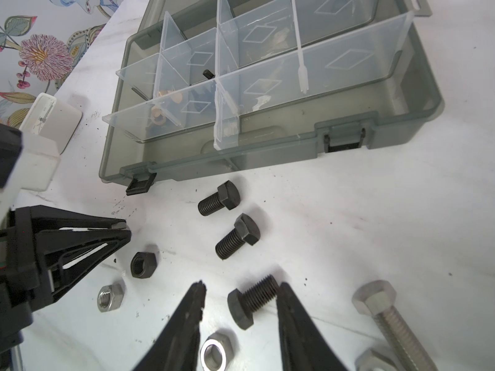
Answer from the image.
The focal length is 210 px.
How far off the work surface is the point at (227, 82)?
2.1 inches
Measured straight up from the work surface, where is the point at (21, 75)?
1.6 inches
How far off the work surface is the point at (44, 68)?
0.8 inches
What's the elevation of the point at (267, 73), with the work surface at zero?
2.0 inches
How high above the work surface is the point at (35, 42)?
2.1 inches
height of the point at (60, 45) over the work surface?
0.8 inches
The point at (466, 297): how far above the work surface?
0.0 inches
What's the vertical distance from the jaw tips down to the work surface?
3.6 inches
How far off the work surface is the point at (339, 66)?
1.3 inches
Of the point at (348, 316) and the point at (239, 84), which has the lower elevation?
the point at (348, 316)
